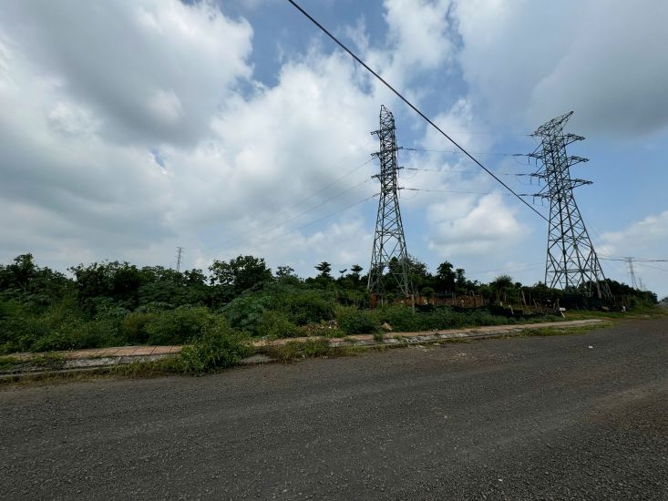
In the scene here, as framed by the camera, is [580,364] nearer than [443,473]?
No

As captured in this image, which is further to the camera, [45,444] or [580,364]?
[580,364]

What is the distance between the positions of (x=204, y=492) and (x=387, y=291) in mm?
23762

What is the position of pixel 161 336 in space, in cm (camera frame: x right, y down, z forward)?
(-374, 187, 638)

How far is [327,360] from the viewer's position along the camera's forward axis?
20.1ft

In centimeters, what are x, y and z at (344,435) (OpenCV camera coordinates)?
(10, 181, 287)

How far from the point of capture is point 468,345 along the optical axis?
8320mm

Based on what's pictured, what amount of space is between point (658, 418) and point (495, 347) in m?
4.65

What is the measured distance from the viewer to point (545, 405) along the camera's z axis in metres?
3.77

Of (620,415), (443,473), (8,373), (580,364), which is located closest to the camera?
(443,473)

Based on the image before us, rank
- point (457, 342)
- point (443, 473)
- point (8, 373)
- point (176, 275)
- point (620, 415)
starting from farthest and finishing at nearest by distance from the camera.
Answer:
1. point (176, 275)
2. point (457, 342)
3. point (8, 373)
4. point (620, 415)
5. point (443, 473)

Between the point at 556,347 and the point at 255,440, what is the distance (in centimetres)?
892

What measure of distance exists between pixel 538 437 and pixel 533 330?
10437 millimetres

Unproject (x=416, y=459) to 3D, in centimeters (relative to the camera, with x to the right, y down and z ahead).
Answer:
(70, 177, 249)

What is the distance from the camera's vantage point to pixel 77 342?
5.85 m

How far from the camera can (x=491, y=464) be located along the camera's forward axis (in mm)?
2455

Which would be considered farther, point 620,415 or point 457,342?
point 457,342

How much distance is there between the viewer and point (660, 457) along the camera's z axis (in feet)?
8.70

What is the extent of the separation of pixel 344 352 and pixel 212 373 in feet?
9.60

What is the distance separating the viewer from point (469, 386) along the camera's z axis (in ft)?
14.7

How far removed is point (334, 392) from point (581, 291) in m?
35.2

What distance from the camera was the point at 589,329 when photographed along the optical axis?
13.3 metres

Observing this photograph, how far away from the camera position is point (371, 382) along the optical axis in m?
4.64
